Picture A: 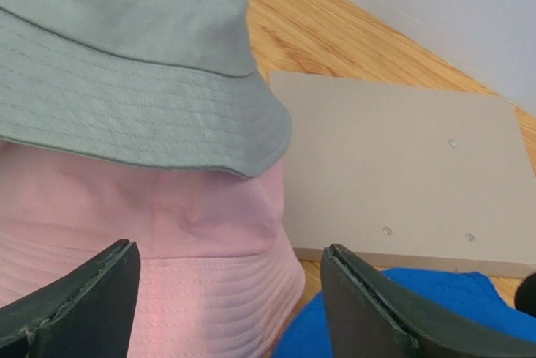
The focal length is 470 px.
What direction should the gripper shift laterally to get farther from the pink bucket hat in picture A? right
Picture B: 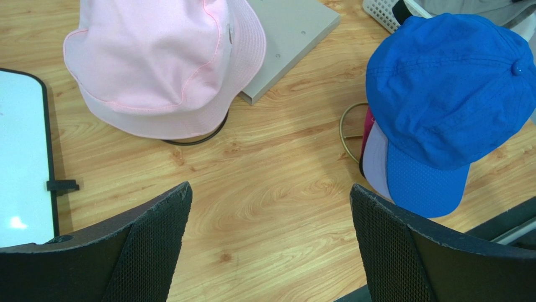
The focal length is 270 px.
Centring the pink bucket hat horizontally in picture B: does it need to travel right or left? right
